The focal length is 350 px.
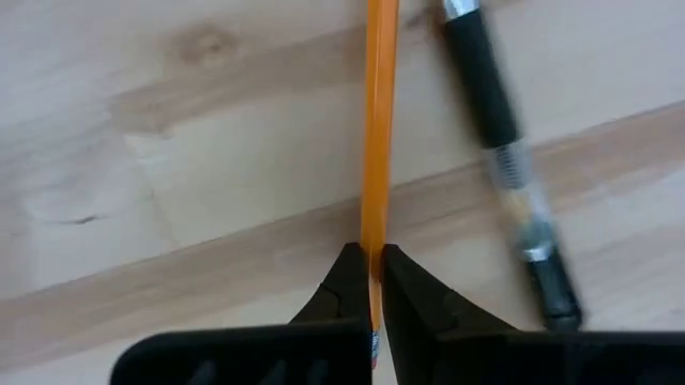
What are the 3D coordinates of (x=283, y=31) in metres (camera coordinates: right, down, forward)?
(-0.016, -0.043, 0.089)

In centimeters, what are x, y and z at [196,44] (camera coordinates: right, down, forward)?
(-3.8, -3.8, 8.7)

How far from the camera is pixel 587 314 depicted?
0.143m

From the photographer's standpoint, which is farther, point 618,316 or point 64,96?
point 618,316

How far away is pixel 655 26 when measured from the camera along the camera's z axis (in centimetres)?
10.5

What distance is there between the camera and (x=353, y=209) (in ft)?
0.358

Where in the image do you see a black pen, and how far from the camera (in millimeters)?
(503,150), 105 millimeters

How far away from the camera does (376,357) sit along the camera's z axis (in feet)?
0.429

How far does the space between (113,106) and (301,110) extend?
0.158 ft

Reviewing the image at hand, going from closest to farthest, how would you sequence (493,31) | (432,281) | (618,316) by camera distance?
(432,281) → (493,31) → (618,316)

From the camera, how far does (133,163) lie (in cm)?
9.4

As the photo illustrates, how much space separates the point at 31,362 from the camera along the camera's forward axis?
11.0 centimetres

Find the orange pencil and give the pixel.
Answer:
[377, 127]

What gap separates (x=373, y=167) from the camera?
3.88 inches

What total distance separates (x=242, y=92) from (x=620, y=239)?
5.74 inches

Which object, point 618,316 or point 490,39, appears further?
point 618,316

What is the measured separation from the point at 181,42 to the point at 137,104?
0.065 ft

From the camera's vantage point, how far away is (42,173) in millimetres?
91

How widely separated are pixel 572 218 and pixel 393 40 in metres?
0.092
